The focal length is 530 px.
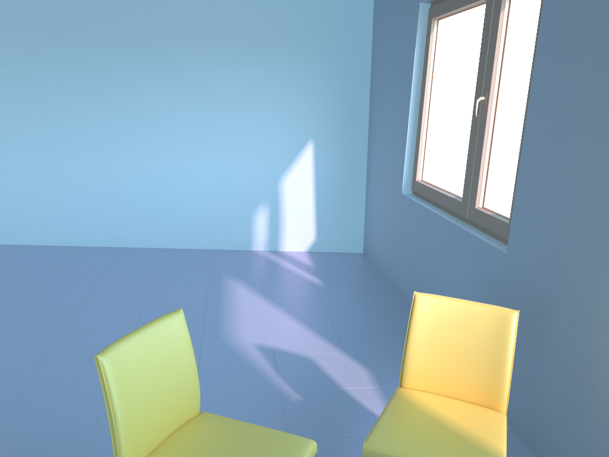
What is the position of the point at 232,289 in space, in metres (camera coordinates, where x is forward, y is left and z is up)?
(3.73, 0.51, -0.43)

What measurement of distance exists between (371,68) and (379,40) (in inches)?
11.0

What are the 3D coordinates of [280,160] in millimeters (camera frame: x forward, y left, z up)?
(4591, 210, 588)

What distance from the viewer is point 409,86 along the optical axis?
3619 mm

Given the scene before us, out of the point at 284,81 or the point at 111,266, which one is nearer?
the point at 111,266

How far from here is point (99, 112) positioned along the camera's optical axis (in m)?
4.34

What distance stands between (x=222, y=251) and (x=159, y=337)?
3.15 meters

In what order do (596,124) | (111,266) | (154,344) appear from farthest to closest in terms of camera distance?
1. (111,266)
2. (596,124)
3. (154,344)

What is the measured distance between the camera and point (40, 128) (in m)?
4.30

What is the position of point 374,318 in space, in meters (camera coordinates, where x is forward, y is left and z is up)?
(3.36, -0.44, -0.57)

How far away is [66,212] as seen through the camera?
449 cm

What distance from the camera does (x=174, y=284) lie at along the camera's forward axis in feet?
12.4

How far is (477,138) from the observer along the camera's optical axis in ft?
8.95

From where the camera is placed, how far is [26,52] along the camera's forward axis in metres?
4.21

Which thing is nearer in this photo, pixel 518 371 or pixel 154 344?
pixel 154 344

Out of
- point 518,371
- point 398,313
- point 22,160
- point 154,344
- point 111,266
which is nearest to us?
point 154,344

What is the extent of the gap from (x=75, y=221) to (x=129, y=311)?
1.62m

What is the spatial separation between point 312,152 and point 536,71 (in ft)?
8.69

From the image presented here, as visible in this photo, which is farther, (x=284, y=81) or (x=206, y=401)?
(x=284, y=81)

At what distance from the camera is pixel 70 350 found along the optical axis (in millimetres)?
2745

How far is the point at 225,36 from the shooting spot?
4.41 m

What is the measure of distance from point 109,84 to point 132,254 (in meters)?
1.42

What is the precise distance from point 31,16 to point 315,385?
3.69m
